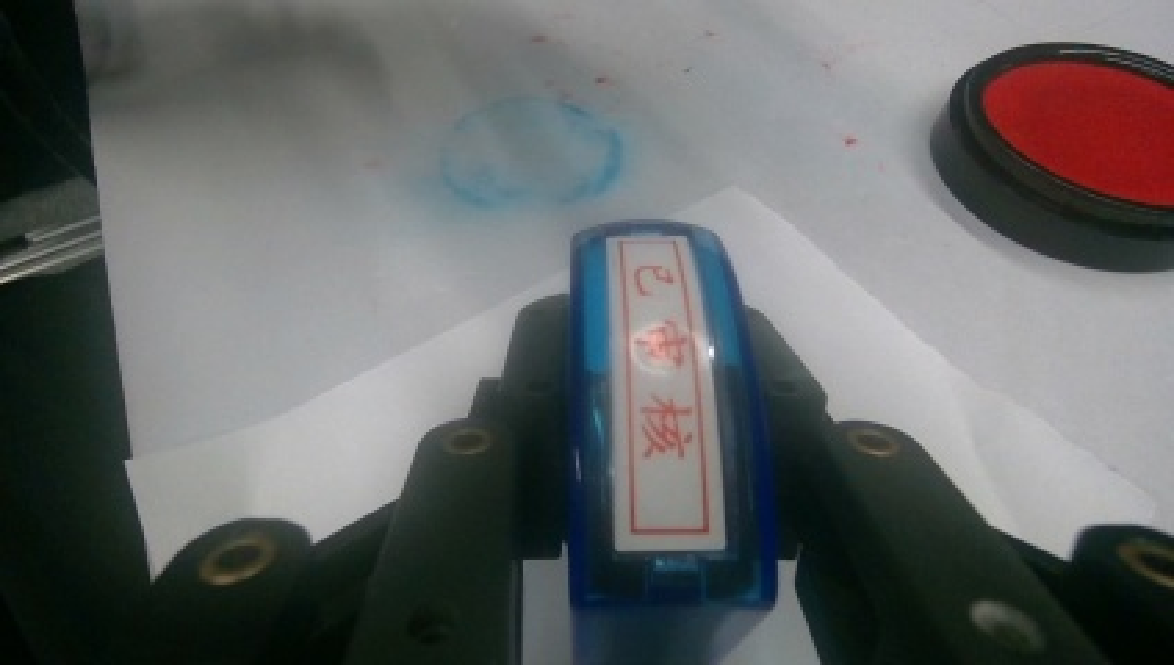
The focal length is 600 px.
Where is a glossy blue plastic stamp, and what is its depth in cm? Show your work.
Pixel: (671, 541)
Endpoints: (574, 443), (765, 443)
Size in pixels = 765 - 574 = 191 px
Physical size ~ 2.5 cm
Distance from the camera = focal length * physical size / size in pixels = 600 * 2.5 / 191 = 7.9 cm
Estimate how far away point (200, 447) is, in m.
0.116
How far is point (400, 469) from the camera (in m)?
0.113
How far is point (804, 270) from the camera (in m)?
0.137
